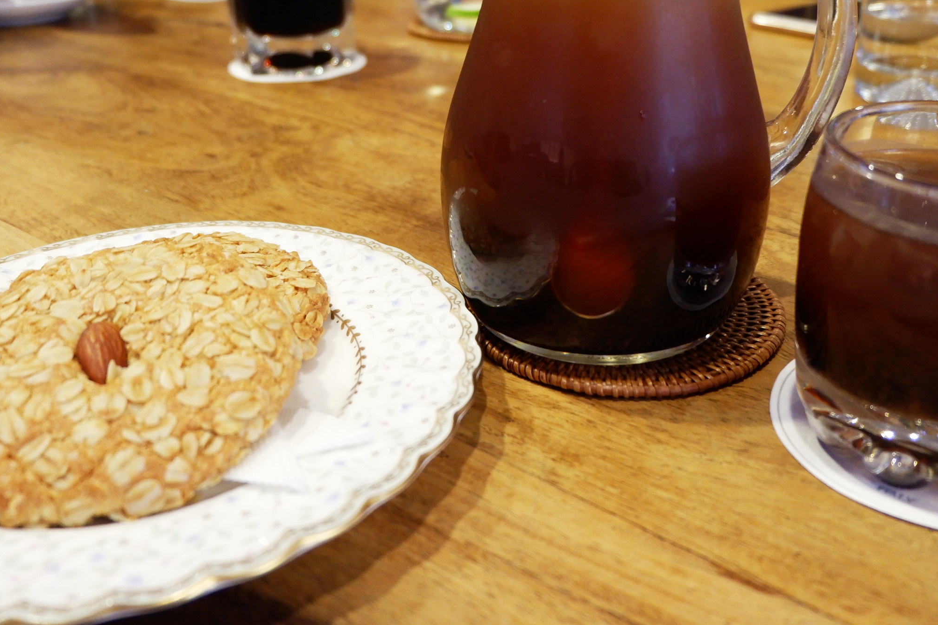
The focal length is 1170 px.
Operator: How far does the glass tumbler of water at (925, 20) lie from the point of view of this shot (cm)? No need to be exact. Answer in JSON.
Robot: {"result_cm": 66}
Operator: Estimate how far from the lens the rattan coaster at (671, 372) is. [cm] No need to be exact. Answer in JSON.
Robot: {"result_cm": 37}
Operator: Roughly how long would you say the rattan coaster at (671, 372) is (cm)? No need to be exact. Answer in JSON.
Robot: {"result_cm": 9}
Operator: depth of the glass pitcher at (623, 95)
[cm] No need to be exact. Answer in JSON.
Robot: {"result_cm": 35}
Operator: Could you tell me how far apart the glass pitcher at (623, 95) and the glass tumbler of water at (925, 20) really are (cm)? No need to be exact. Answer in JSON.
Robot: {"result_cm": 37}
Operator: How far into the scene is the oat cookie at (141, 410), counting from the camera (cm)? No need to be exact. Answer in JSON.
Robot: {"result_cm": 30}
